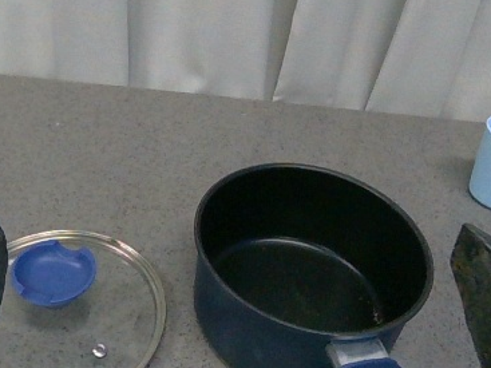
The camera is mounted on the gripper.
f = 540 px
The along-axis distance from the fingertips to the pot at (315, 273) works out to 26 cm.
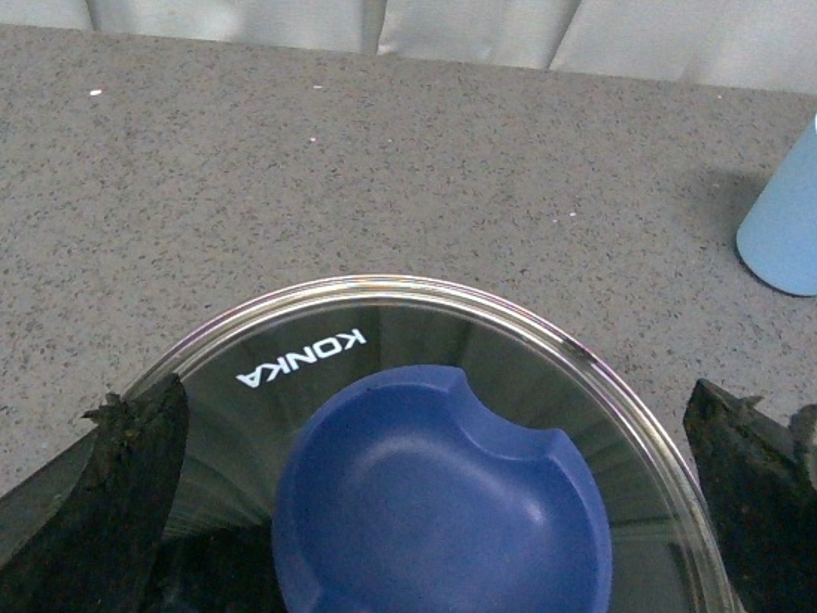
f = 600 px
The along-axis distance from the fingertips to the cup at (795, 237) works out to 19 cm.
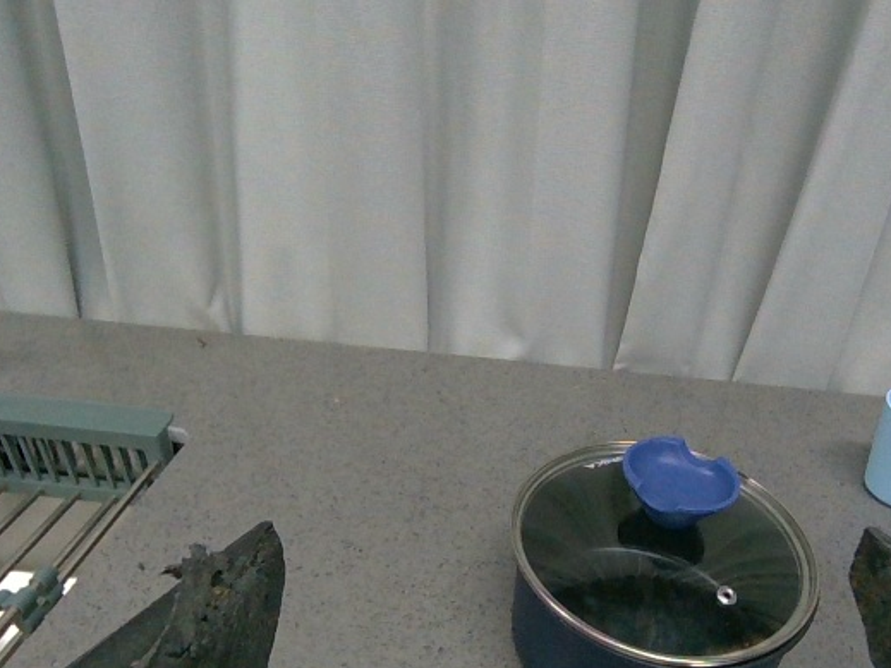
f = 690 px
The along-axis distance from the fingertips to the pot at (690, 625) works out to 16 cm.
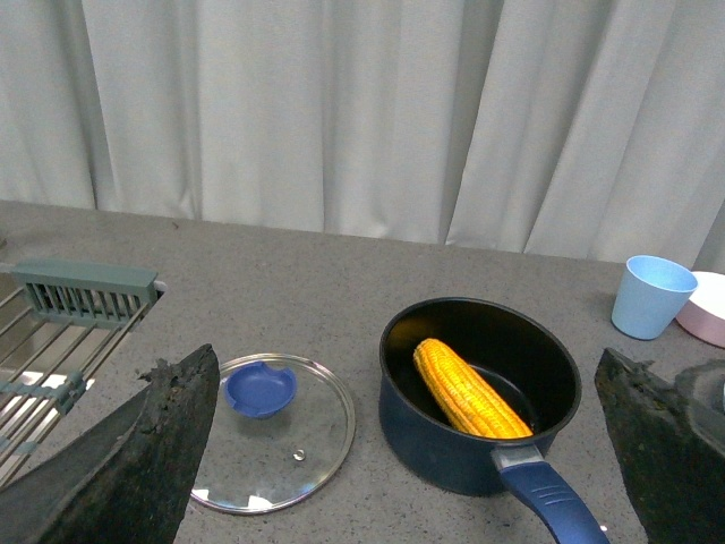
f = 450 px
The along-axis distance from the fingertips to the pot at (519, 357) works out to 27 cm.
